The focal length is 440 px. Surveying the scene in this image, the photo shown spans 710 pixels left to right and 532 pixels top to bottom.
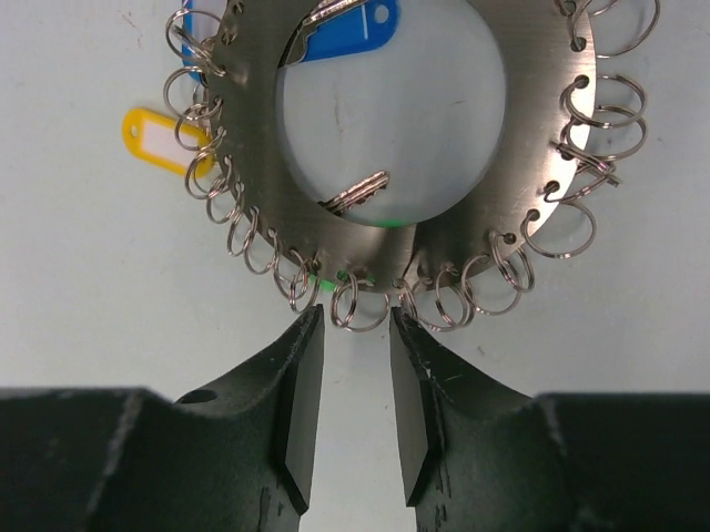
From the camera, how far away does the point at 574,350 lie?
167 mm

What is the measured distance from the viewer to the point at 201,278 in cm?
20.9

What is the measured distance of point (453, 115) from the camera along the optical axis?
16.1 centimetres

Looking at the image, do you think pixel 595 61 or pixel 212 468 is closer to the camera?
pixel 212 468

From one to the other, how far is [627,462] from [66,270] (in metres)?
0.271

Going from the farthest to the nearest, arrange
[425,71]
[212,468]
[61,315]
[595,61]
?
[61,315]
[425,71]
[595,61]
[212,468]

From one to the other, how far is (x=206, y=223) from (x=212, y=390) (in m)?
0.136

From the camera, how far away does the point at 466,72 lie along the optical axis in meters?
0.157

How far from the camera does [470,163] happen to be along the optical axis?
16.2 cm

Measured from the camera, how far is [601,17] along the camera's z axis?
0.143 metres

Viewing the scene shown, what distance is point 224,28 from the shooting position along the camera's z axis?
6.56 inches

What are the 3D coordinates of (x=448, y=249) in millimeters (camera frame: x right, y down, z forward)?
(33, -7, 163)

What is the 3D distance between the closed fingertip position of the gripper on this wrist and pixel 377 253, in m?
0.032

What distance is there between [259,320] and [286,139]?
3.30 inches

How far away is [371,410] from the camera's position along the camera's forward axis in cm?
20.0

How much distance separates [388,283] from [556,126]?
0.081 metres

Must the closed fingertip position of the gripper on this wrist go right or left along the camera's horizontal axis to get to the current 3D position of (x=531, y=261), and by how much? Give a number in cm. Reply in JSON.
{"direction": "right", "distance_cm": 6.6}

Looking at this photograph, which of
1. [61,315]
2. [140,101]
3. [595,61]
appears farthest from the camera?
[61,315]

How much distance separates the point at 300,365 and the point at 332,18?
0.130m

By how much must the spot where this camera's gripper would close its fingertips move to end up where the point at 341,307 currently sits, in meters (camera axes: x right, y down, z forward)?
(-0.007, 0.000, 0.039)

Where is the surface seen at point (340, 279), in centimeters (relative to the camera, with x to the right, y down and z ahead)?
(-0.8, 0.4, 17.8)

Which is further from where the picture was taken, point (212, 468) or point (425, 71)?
point (425, 71)

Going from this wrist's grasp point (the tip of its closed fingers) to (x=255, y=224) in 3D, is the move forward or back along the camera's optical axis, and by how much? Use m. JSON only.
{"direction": "forward", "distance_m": 0.030}

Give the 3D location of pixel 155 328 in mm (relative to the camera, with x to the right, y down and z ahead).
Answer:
(-107, 31, 225)

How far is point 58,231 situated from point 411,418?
22.8 cm

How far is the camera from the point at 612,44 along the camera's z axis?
5.63 inches

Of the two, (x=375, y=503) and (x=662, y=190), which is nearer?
(x=662, y=190)
